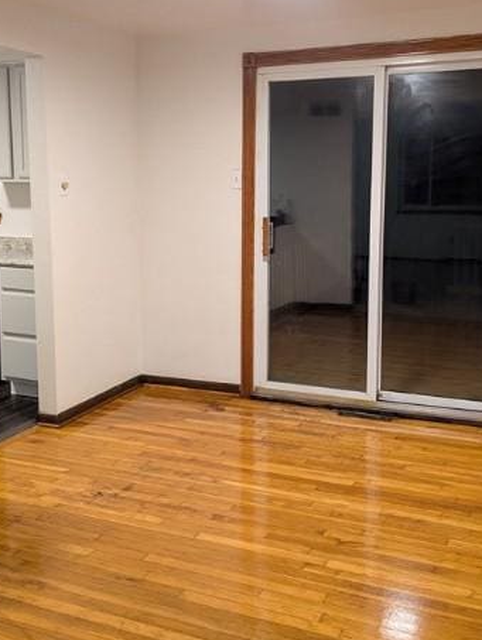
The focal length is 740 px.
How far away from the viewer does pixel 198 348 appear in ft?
17.0

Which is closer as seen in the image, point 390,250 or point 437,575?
point 437,575

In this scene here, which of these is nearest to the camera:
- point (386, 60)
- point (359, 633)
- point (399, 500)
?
point (359, 633)

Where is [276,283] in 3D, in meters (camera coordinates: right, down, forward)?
(0.24, -0.25, 5.04)

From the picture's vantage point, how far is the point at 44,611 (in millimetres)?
2598

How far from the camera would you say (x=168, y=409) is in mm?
4867

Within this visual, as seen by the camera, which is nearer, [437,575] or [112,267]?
[437,575]

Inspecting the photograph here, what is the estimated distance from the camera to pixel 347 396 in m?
4.93

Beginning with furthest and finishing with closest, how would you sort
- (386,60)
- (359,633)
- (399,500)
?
(386,60) > (399,500) > (359,633)

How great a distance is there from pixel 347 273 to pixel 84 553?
8.42ft

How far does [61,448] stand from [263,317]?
1.62 meters

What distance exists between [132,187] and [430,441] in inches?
100.0

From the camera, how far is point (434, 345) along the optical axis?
16.5 feet

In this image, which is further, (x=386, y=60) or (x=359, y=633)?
(x=386, y=60)

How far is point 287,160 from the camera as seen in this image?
190 inches

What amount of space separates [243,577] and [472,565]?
2.89 ft

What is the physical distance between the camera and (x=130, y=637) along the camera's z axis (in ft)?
8.08

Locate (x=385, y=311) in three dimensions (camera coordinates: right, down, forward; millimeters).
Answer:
(906, -58, 4747)

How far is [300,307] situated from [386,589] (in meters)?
2.58

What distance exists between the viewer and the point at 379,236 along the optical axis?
4621mm

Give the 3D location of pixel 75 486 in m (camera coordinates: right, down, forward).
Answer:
(-0.80, 0.81, 3.63)

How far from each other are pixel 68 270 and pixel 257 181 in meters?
1.36

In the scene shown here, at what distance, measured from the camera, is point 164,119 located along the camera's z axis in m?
4.98
